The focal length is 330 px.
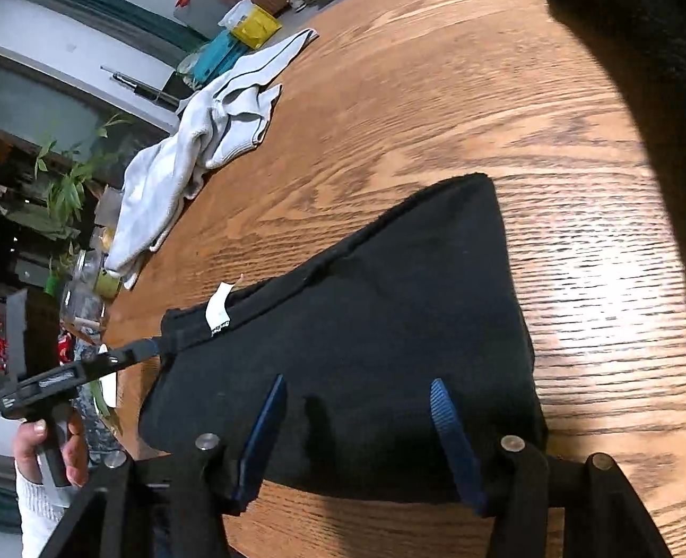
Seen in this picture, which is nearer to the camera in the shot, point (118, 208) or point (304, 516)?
point (304, 516)

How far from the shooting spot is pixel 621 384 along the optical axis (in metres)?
0.098

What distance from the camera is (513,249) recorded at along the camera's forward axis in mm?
149

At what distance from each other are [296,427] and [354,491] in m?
0.051

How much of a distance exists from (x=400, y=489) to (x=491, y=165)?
0.602 feet

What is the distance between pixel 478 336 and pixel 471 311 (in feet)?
0.042

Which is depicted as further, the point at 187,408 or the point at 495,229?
the point at 187,408

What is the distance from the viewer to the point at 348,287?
195 mm

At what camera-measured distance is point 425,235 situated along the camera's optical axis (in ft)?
0.562

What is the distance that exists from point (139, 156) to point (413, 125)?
0.580 m

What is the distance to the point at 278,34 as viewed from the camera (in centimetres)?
169.9

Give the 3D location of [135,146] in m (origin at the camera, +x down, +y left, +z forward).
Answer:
(-1.102, 1.704, 2.134)

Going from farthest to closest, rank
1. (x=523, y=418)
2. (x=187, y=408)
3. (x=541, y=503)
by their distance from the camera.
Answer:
(x=187, y=408) > (x=523, y=418) > (x=541, y=503)

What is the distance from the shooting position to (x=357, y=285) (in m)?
0.192

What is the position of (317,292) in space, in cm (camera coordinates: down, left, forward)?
(0.8, 1.6, 20.9)

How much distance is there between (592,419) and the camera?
10.2 centimetres

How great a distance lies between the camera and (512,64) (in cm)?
17.4

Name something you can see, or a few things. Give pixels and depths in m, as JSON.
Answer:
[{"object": "white care label", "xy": [218, 314], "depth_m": 0.266}, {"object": "black garment", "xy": [353, 326], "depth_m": 0.185}, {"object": "crumpled light grey garment", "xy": [194, 156], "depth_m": 0.374}]
